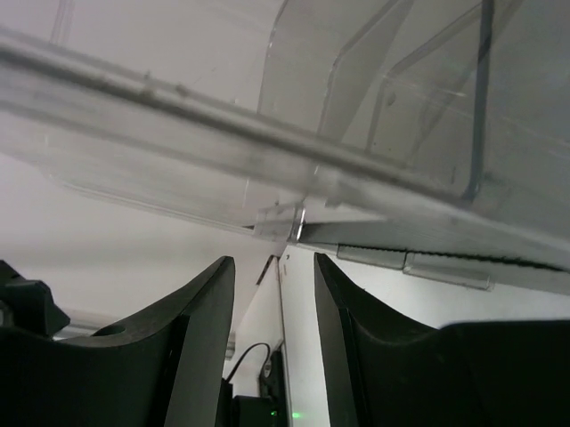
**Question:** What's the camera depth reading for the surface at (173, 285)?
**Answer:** 74.5 centimeters

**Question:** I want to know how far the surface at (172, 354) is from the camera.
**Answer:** 6.7 centimeters

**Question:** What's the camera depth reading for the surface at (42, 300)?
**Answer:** 29.0 centimeters

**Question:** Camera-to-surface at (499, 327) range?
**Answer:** 3.3 centimeters

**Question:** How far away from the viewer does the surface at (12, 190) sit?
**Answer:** 56.9 centimeters

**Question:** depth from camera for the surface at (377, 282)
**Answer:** 36.0 centimeters

